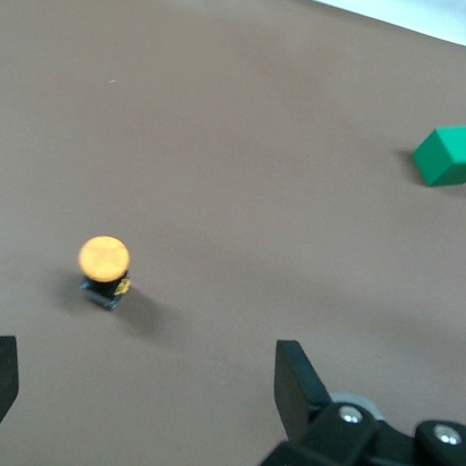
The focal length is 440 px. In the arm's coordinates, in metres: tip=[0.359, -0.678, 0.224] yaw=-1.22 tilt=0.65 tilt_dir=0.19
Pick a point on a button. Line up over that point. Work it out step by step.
Button: pixel (104, 268)
Spot straight below the gripper: (131, 421)
Offset right in the image ≈ -0.027 m
Offset up in the image ≈ 0.105 m
Image right, in the arm's axes = (cos(yaw), sin(yaw)) = (cos(-1.22), sin(-1.22)) = (0.344, -0.939)
Image up, in the arm's axes = (-sin(yaw), cos(yaw)) = (0.939, 0.344)
Move = offset right * image right + offset up * image up = -0.027 * (0.344, -0.939) + 0.105 * (0.939, 0.344) = (0.089, 0.061) m
Target = tip + move = (0.359, -0.678) + (0.089, 0.061) = (0.448, -0.617) m
Distance to move = sqrt(0.089^2 + 0.061^2) = 0.108 m
Lined up before moving (within 0.02 m)? 0.108 >= 0.02, so no
